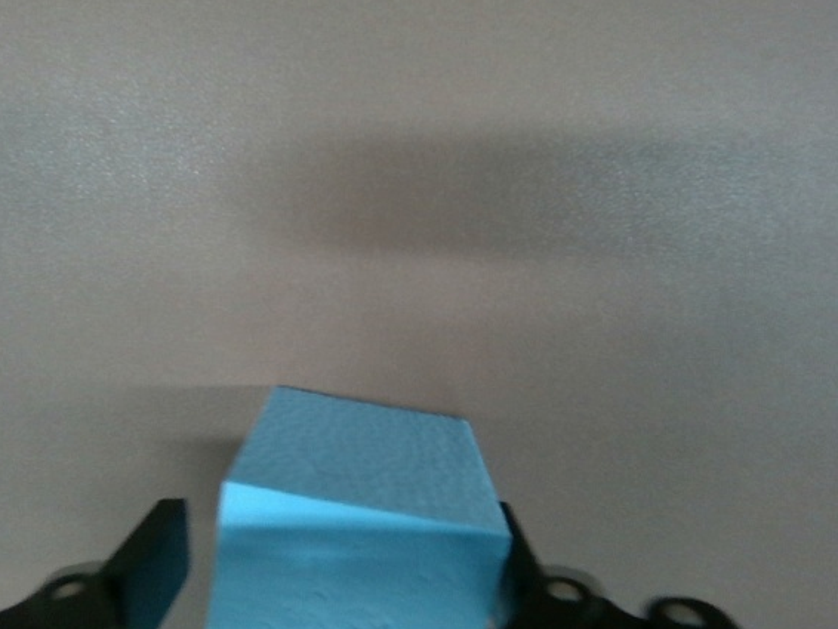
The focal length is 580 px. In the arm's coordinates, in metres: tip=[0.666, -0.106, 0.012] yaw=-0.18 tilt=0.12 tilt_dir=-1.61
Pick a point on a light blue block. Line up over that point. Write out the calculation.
Light blue block: pixel (361, 549)
Spot straight below the gripper: (332, 539)
Offset right in the picture ≈ 0.009 m
Offset up in the picture ≈ 0.024 m
Picture right, in the arm's axes = (cos(yaw), sin(yaw)) = (cos(-0.18), sin(-0.18)) = (0.984, -0.179)
Picture up, in the arm's axes = (-sin(yaw), cos(yaw)) = (0.179, 0.984)
Move = offset right · picture right + offset up · picture up = 0.009 · (0.984, -0.179) + 0.024 · (0.179, 0.984) = (0.013, 0.022) m
New position = tip + move = (0.666, -0.106) + (0.013, 0.022) = (0.679, -0.084) m
Distance to move = √(0.013² + 0.022²) = 0.026 m
Lined up already (within 0.02 m)? 0.026 ≥ 0.02, so no
